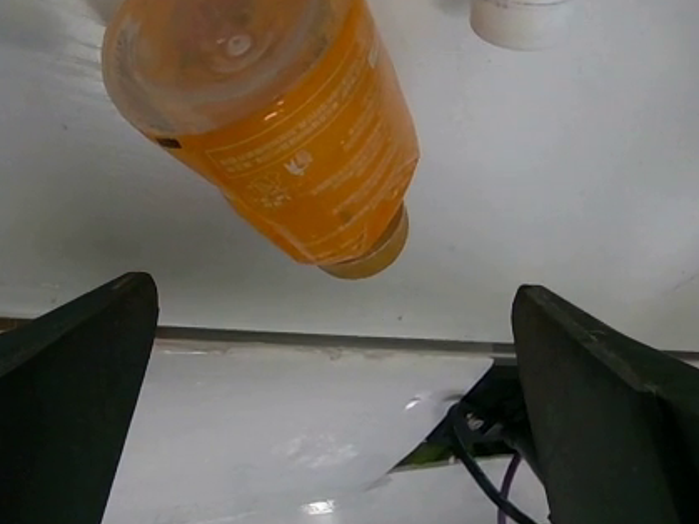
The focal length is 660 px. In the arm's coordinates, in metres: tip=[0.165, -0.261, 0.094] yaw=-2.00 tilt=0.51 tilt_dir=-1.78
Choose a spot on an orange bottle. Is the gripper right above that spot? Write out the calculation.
Orange bottle: pixel (244, 57)
Going straight down, the gripper lands at: (290, 229)
Error right in the picture ~ -0.002 m
Error up in the picture ~ 0.043 m
Picture right, in the arm's axes = (cos(yaw), sin(yaw)) = (cos(-2.00), sin(-2.00)) = (-0.416, -0.909)
Picture up, in the arm's axes = (-sin(yaw), cos(yaw)) = (0.909, -0.416)
Move = error right * picture right + error up * picture up = -0.002 * (-0.416, -0.909) + 0.043 * (0.909, -0.416) = (0.040, -0.016) m
Target = tip + move = (0.165, -0.261) + (0.040, -0.016) = (0.205, -0.277) m
Distance to move = sqrt(0.040**2 + (-0.016)**2) = 0.043 m
Lined up (within 0.02 m)? 0.043 >= 0.02, so no
